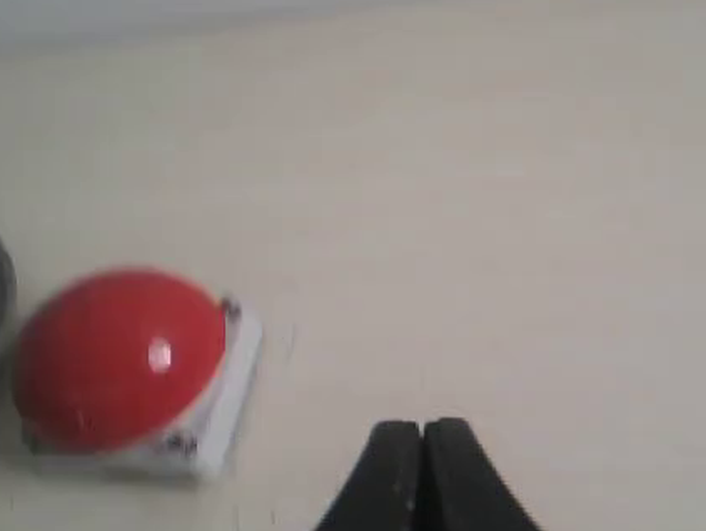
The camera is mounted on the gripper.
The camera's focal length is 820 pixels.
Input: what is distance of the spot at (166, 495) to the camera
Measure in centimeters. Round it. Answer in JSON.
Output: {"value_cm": 36}
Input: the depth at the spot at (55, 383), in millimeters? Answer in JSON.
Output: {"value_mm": 335}
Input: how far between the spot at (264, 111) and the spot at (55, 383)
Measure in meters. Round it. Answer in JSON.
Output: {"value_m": 0.23}
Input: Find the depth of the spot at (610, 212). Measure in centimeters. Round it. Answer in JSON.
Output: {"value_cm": 39}
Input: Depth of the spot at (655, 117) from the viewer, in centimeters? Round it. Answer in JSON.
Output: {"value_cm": 43}
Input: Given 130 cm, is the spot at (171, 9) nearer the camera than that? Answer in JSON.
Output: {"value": true}
